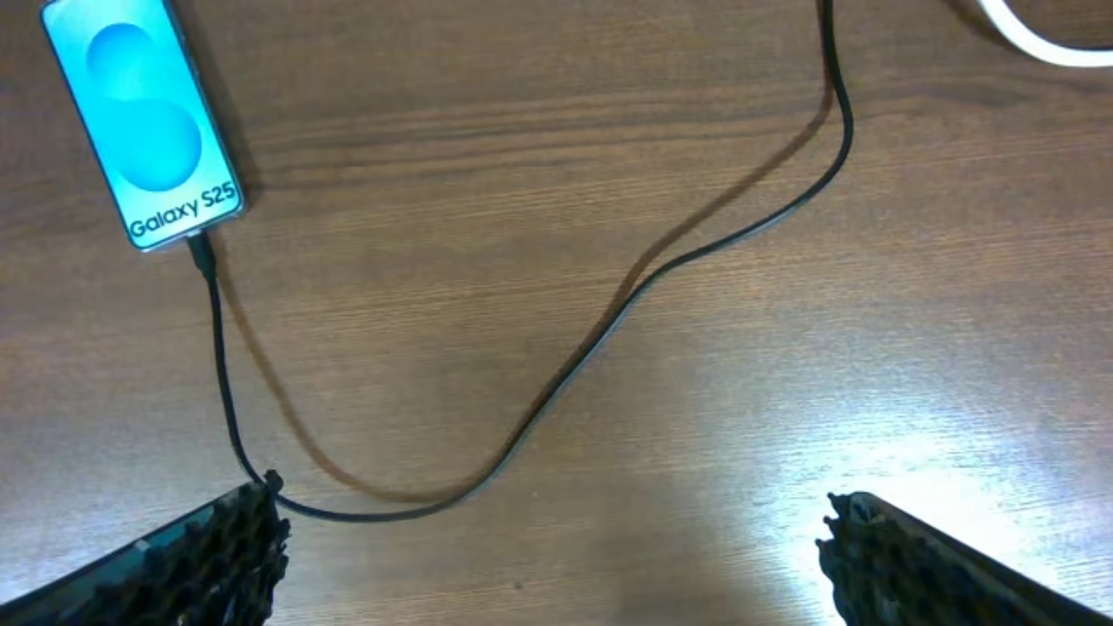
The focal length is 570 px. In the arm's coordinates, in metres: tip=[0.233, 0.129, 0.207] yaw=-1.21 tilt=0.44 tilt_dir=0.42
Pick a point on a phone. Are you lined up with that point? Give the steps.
Phone: at (117, 40)
Going straight down, the gripper lands at: (563, 379)
Gap right in the picture ≈ -0.248 m
Gap up in the picture ≈ 0.186 m
Picture right, in the arm's axes = (cos(yaw), sin(yaw)) = (cos(-1.21), sin(-1.21)) = (0.353, -0.936)
Picture up, in the arm's axes = (-sin(yaw), cos(yaw)) = (0.936, 0.353)
Move = gap right × picture right + gap up × picture up = -0.248 × (0.353, -0.936) + 0.186 × (0.936, 0.353) = (0.087, 0.298) m
New position = tip + move = (0.233, 0.129) + (0.087, 0.298) = (0.320, 0.427) m
Distance to move = √(0.087² + 0.298²) = 0.310 m
Lined up (within 0.02 m)? 0.310 ≥ 0.02, so no
